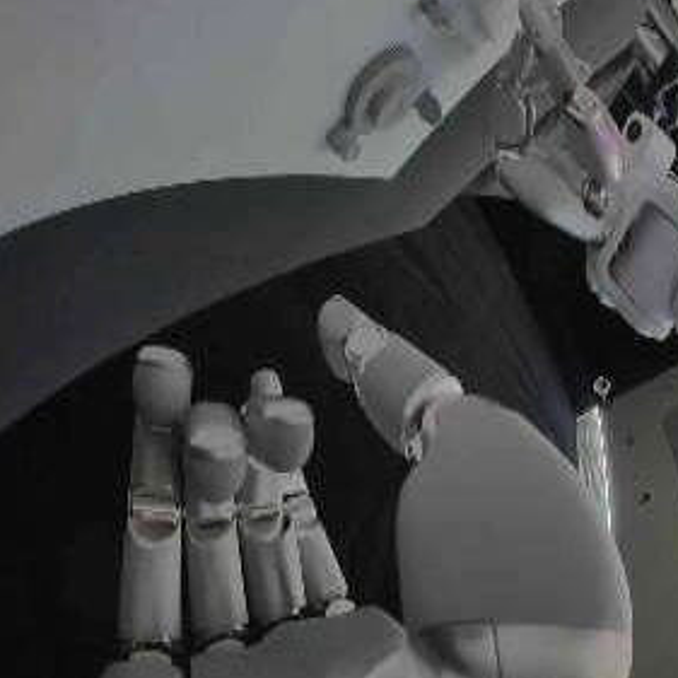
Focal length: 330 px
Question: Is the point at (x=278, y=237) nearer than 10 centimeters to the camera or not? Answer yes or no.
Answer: no

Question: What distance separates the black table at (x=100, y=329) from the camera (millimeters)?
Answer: Maybe 205 millimeters.

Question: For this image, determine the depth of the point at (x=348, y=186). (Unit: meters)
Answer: The camera is 0.346 meters from the point at (x=348, y=186).

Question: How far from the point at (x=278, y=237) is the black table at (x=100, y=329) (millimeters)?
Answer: The distance is about 181 millimeters.

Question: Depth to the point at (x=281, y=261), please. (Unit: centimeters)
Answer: It's 38.1 centimeters away.

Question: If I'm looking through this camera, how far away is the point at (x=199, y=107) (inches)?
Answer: Estimated at 5.4 inches.

